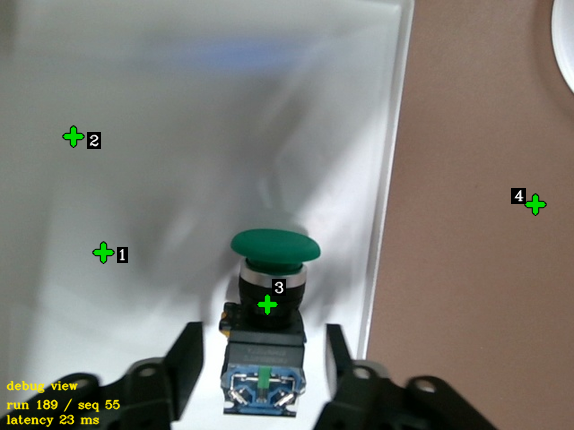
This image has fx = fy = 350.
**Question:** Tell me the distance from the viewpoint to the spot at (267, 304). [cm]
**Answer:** Around 15.4 cm

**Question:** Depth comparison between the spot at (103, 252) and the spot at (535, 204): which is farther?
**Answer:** The spot at (535, 204)

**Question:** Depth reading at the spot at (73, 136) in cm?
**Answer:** Around 16.5 cm

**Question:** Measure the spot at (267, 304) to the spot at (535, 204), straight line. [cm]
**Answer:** Around 23.0 cm

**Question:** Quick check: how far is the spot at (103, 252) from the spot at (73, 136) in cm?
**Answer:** Around 5.7 cm

